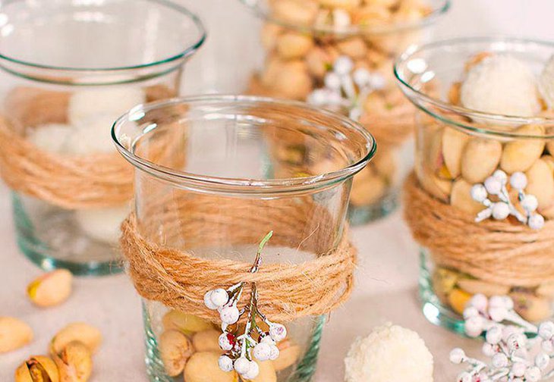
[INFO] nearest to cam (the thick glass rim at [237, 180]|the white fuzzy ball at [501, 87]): the thick glass rim
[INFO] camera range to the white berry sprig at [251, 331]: 0.420 m
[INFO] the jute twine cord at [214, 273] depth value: 0.409 m
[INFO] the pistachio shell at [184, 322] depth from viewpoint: 0.429 m
